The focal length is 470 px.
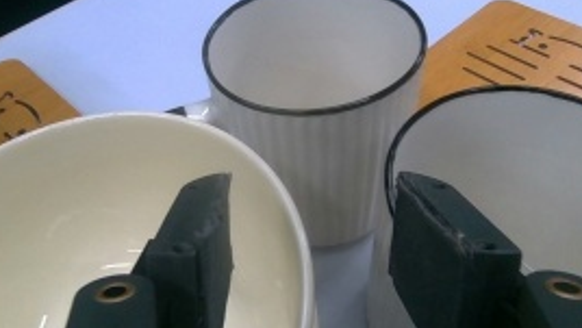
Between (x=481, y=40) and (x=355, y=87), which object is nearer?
(x=355, y=87)

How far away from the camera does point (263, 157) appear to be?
184mm

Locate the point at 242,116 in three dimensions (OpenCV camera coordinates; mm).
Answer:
(-18, -17, 172)

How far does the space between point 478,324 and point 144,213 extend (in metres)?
0.124

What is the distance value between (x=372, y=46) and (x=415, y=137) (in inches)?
3.04

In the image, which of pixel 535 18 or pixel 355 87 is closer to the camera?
pixel 355 87

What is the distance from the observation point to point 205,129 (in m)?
0.134

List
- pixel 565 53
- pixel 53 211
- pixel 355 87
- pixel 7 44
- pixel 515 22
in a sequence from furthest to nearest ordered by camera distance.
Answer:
pixel 7 44 > pixel 515 22 > pixel 565 53 > pixel 355 87 > pixel 53 211

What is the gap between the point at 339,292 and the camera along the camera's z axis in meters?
0.220

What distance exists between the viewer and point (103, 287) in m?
0.066

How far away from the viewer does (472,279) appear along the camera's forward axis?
0.071 meters

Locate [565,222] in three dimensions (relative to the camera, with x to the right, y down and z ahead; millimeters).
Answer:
(101, 22, 177)

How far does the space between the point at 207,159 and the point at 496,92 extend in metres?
0.101

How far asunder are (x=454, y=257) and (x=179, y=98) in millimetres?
270

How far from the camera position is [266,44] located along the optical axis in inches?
8.95

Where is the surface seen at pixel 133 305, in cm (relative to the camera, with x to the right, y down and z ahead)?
(-2.2, 1.9, 6.3)

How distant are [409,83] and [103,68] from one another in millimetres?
255

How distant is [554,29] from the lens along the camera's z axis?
0.332 metres

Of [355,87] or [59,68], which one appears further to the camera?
[59,68]

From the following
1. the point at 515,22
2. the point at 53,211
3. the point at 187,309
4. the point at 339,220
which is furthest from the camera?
the point at 515,22

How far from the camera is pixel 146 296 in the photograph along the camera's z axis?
64 millimetres

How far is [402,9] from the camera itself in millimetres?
200

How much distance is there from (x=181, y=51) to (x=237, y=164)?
0.247 m
